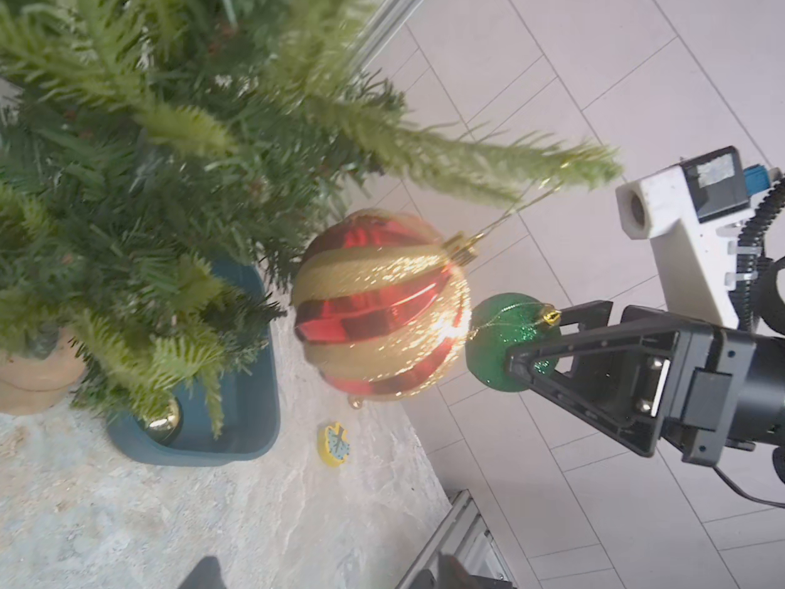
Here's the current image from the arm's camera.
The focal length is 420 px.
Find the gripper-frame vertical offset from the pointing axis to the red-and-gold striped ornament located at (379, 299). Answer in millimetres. up 28 mm
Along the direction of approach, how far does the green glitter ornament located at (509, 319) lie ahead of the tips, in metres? approx. 0.166 m
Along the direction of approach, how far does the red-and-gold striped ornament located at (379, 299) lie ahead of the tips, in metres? approx. 0.077 m
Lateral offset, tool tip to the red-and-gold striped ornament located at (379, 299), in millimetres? right 16 mm
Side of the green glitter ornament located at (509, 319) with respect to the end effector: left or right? right
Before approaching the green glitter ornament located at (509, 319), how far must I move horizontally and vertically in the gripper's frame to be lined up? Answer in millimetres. right 106 mm / down 24 mm
